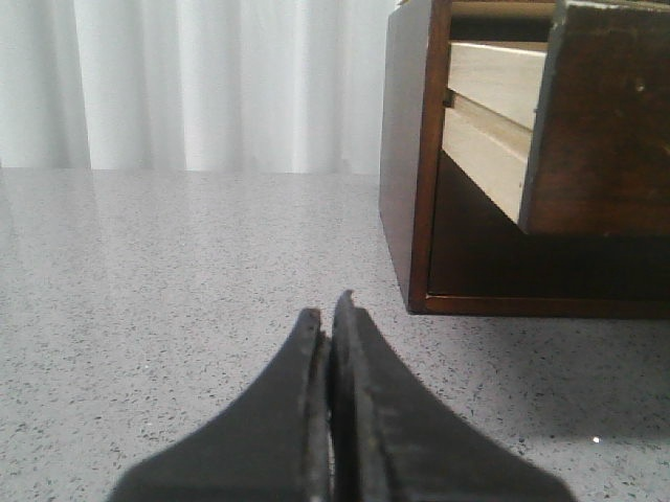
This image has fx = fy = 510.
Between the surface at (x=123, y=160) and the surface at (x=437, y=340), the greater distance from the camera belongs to the surface at (x=123, y=160).
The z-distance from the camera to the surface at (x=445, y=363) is 30.0 centimetres.
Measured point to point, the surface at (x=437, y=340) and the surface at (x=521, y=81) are 18.3 centimetres apart.
